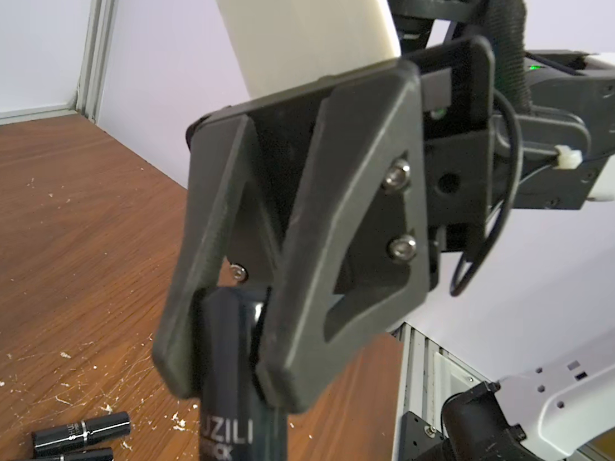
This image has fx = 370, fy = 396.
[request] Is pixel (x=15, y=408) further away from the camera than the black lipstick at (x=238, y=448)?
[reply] Yes.
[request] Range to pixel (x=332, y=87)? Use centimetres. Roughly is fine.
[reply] 11 cm.
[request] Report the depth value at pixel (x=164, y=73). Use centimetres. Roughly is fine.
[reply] 65 cm.
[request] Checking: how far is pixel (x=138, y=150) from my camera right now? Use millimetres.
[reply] 705 mm.
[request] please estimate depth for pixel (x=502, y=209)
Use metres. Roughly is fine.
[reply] 0.15 m.
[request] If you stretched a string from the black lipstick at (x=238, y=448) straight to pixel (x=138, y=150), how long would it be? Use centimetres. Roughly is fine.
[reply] 73 cm.
